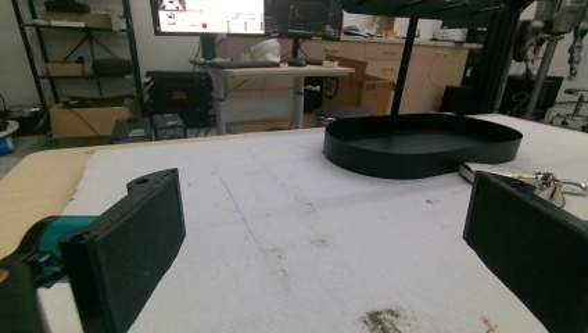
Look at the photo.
**Question:** Compute the depth of the spot at pixel (549,95) in camera coordinates. [inches]
**Answer:** 116.7 inches

**Question:** Locate the tray and estimate the distance from the camera (inches).
**Answer:** (422,143), 19.1 inches

**Question:** How far from the spot at pixel (573,149) is the spot at pixel (212,183) in inches?
**Answer:** 23.1 inches

